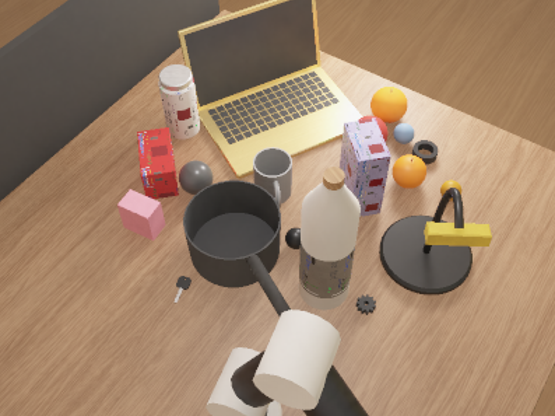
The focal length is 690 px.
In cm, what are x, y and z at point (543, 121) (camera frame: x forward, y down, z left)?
(240.2, -30.4, -92.9)

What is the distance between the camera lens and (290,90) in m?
1.495

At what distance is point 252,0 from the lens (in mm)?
2826

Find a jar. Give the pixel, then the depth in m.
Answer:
(179, 101), 1.333 m

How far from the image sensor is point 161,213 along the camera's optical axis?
1.260 metres

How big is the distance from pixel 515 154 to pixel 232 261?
644 mm

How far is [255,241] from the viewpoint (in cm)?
126.8

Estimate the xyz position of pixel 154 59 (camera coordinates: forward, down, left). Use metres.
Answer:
(1.584, -0.346, 0.287)

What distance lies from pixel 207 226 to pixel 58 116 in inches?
15.85

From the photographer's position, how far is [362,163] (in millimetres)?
1176

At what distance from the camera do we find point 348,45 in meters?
2.651

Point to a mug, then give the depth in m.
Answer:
(274, 165), 1.337 m

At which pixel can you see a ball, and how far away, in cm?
(195, 177), 128.9 cm

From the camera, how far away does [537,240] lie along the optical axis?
1.272 m

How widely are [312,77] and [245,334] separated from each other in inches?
24.84

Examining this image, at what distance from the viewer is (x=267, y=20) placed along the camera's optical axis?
4.633 ft

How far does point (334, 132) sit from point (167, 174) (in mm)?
367

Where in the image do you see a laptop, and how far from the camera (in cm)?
(264, 81), 149.6 cm
